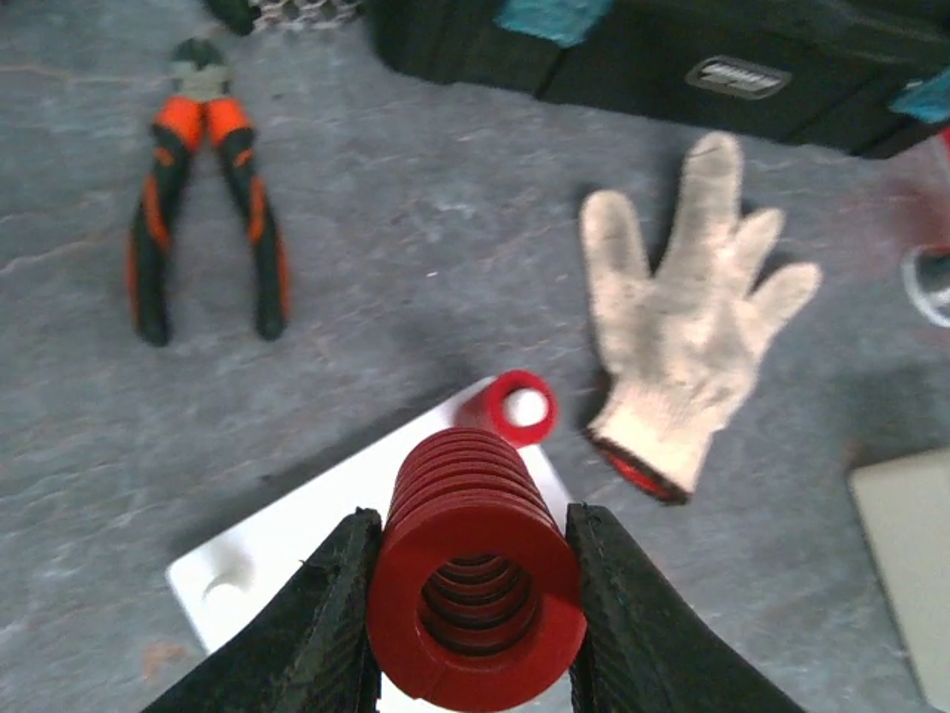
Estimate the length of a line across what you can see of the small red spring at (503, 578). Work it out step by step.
True size ≈ 2.9 cm
Edge pixels: (381, 548), (579, 597)
Size in the image = √((579 − 381)² + (597 − 548)²) = 204 px
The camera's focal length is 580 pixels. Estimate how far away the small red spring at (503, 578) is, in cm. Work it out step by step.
Depth = focal length × true size ÷ size in the image = 580 × 2.9 ÷ 204 = 8.2 cm
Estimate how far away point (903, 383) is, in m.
0.386
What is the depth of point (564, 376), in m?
0.312
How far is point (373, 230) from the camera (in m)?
0.303
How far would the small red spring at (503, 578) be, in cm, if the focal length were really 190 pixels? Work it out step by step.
Depth = focal length × true size ÷ size in the image = 190 × 2.9 ÷ 204 = 2.7 cm
